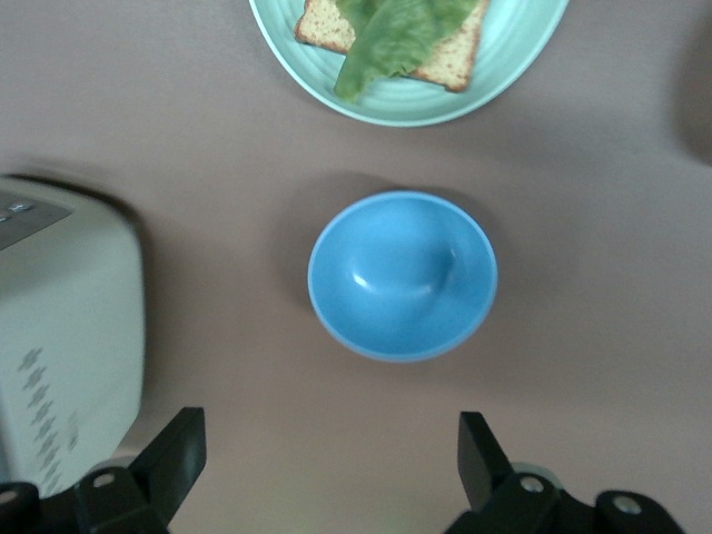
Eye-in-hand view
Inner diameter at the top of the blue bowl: 0.125 m
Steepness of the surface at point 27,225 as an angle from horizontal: 89°
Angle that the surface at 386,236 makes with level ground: 11°
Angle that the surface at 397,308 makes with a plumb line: 55°
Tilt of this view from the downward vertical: 25°
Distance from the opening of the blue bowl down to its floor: 0.051 m
